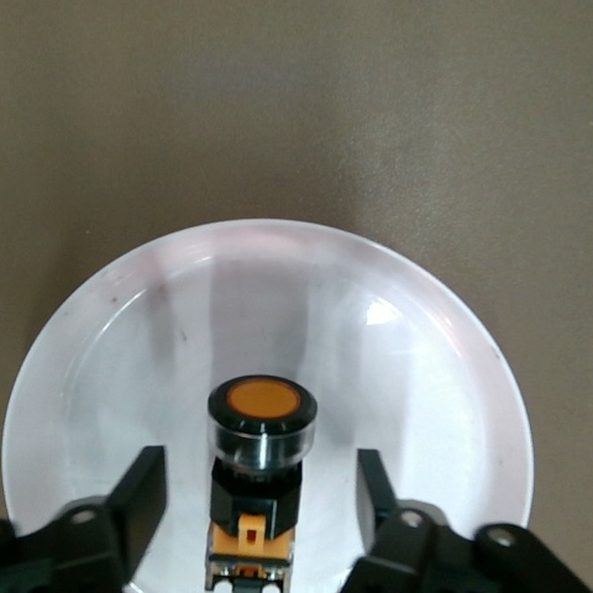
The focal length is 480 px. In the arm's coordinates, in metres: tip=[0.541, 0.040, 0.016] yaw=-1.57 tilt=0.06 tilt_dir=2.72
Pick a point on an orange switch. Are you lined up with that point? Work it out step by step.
Orange switch: at (260, 470)
Going straight down, the gripper lands at: (264, 472)
Gap right in the image ≈ 0.001 m
Gap up in the image ≈ 0.013 m
Image right, in the arm's axes = (cos(yaw), sin(yaw)) = (cos(-1.57), sin(-1.57)) = (0.001, -1.000)
Image up, in the arm's axes = (-sin(yaw), cos(yaw)) = (1.000, 0.001)
Move = gap right * image right + gap up * image up = 0.001 * (0.001, -1.000) + 0.013 * (1.000, 0.001) = (0.013, -0.001) m
Goal = tip + move = (0.541, 0.040) + (0.013, -0.001) = (0.554, 0.039) m
Length of the move = sqrt(0.013^2 + (-0.001)^2) = 0.013 m
Lined up (within 0.02 m)? 0.013 < 0.02, so yes
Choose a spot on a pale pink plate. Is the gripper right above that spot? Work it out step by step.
Pale pink plate: at (120, 358)
Going straight down, the gripper lands at: (264, 472)
Gap right in the image ≈ -0.052 m
Gap up in the image ≈ 0.037 m
Image right, in the arm's axes = (cos(yaw), sin(yaw)) = (cos(-1.57), sin(-1.57)) = (0.001, -1.000)
Image up, in the arm's axes = (-sin(yaw), cos(yaw)) = (1.000, 0.001)
Move = gap right * image right + gap up * image up = -0.052 * (0.001, -1.000) + 0.037 * (1.000, 0.001) = (0.037, 0.052) m
Goal = tip + move = (0.541, 0.040) + (0.037, 0.052) = (0.578, 0.092) m
Length of the move = sqrt(0.037^2 + 0.052^2) = 0.064 m
Lined up (within 0.02 m)? 0.064 >= 0.02, so no
